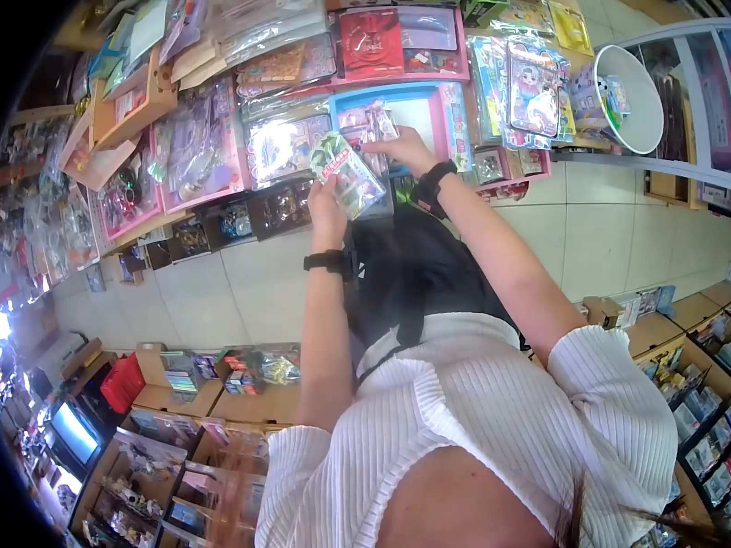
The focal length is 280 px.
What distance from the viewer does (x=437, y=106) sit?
0.427 metres

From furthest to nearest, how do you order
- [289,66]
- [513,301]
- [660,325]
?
[660,325] → [289,66] → [513,301]

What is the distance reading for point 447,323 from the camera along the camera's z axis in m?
0.372

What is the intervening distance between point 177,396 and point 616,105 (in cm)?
227.9

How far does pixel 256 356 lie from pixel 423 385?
1466 mm

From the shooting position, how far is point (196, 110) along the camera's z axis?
39.2 cm

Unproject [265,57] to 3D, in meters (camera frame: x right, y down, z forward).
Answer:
(-0.182, -0.360, 0.346)

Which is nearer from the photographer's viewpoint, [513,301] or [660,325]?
[513,301]

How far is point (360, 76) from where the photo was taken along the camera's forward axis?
393 millimetres

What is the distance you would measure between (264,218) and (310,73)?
0.886m

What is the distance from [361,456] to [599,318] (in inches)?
64.03

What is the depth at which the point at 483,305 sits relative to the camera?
0.397 m

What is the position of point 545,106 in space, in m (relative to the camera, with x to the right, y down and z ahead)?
(0.295, -0.295, 0.345)

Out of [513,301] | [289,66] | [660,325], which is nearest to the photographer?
[513,301]

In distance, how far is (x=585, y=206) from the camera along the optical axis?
115.3 cm

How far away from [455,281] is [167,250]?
130.6cm

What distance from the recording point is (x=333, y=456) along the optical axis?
0.199m

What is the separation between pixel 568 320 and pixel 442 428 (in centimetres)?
17.9

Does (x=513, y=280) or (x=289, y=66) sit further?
(x=289, y=66)

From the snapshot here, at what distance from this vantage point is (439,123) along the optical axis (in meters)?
0.441

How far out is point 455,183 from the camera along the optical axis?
1.168ft

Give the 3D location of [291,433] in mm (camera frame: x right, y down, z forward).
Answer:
(-84, 168, 258)
